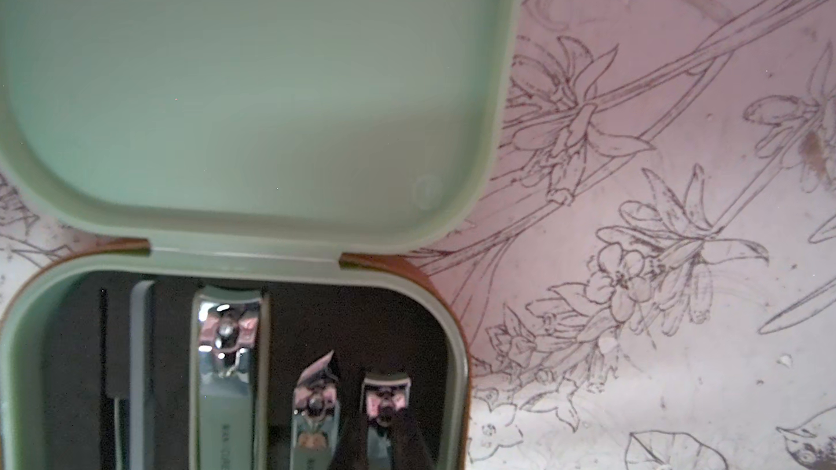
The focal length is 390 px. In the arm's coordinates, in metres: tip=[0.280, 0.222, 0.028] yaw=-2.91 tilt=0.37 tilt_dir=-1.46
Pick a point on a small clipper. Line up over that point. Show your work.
Small clipper: pixel (386, 400)
Spot straight below the gripper: (382, 433)
Gap right in the image ≈ 0.001 m
Gap up in the image ≈ 0.006 m
Image right, in the arm's axes = (cos(yaw), sin(yaw)) = (cos(-2.91), sin(-2.91)) = (-0.973, -0.230)
Image up, in the arm's axes = (-sin(yaw), cos(yaw)) = (0.230, -0.973)
Move = gap right · image right + gap up · image up = 0.001 · (-0.973, -0.230) + 0.006 · (0.230, -0.973) = (0.000, -0.006) m
Target = tip + move = (0.280, 0.222) + (0.000, -0.006) = (0.280, 0.216) m
Length of the move = √(0.000² + (-0.006)²) = 0.006 m
Already lined up (within 0.02 m)? 0.006 < 0.02, so yes
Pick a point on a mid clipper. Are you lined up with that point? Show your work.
Mid clipper: pixel (314, 413)
Spot straight below the gripper: (382, 433)
Gap right in the image ≈ -0.017 m
Gap up in the image ≈ 0.002 m
Image right, in the arm's axes = (cos(yaw), sin(yaw)) = (cos(-2.91), sin(-2.91)) = (-0.973, -0.230)
Image up, in the arm's axes = (-sin(yaw), cos(yaw)) = (0.230, -0.973)
Move = gap right · image right + gap up · image up = -0.017 · (-0.973, -0.230) + 0.002 · (0.230, -0.973) = (0.017, 0.002) m
Target = tip + move = (0.280, 0.222) + (0.017, 0.002) = (0.297, 0.224) m
Length of the move = √(0.017² + 0.002²) = 0.017 m
Lined up (within 0.02 m)? 0.017 < 0.02, so yes
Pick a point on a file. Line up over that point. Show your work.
File: pixel (142, 413)
Spot straight below the gripper: (382, 433)
Gap right in the image ≈ -0.059 m
Gap up in the image ≈ 0.004 m
Image right, in the arm's axes = (cos(yaw), sin(yaw)) = (cos(-2.91), sin(-2.91)) = (-0.973, -0.230)
Image up, in the arm's axes = (-sin(yaw), cos(yaw)) = (0.230, -0.973)
Move = gap right · image right + gap up · image up = -0.059 · (-0.973, -0.230) + 0.004 · (0.230, -0.973) = (0.058, 0.010) m
Target = tip + move = (0.280, 0.222) + (0.058, 0.010) = (0.338, 0.232) m
Length of the move = √(0.058² + 0.010²) = 0.059 m
Already lined up (within 0.02 m)? 0.059 ≥ 0.02, so no
